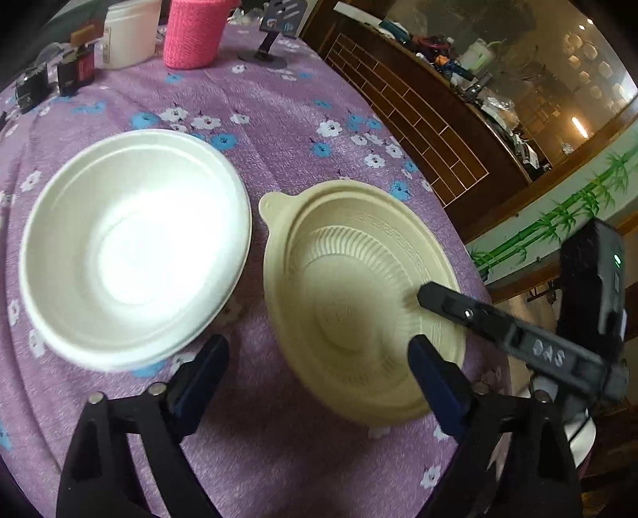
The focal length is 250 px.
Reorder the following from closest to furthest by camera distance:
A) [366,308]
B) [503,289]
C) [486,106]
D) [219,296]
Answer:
[219,296] → [366,308] → [486,106] → [503,289]

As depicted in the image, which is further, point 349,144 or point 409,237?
point 349,144

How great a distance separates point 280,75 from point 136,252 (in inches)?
11.82

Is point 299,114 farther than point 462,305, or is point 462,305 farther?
point 299,114

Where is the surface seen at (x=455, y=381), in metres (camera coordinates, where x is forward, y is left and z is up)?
(0.072, -0.050, -0.041)

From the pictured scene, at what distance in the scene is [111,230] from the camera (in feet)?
0.381

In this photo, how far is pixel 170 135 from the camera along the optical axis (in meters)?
0.108

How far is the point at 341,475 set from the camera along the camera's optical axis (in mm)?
116

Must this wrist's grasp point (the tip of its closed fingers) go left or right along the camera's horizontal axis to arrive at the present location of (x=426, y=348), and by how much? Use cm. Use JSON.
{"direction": "right", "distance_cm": 4.7}

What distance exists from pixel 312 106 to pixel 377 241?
0.194 m

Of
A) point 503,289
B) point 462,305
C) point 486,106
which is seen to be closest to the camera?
point 462,305

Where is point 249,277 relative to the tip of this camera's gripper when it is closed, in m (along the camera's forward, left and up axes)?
(0.016, 0.042, 0.029)

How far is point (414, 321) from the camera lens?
16.5 cm

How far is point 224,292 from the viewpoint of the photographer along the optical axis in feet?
0.306

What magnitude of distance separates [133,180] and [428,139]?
2.867 ft

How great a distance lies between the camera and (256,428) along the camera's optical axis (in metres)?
0.112

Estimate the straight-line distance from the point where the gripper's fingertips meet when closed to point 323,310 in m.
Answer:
0.025

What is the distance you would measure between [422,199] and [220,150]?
0.212 meters

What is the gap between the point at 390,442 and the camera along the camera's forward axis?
137mm

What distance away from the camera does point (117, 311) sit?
10.4 centimetres

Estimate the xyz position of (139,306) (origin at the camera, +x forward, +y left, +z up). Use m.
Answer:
(0.112, 0.102, -0.022)

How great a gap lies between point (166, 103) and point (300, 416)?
29.4 cm

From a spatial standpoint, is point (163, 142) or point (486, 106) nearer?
point (163, 142)

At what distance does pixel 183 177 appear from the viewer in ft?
0.416

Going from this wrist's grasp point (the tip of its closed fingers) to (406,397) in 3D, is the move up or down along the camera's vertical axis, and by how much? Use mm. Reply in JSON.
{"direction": "down", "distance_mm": 39}

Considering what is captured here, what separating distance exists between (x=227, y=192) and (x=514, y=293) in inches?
36.77

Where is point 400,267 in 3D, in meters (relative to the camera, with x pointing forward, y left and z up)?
(0.178, -0.062, 0.001)
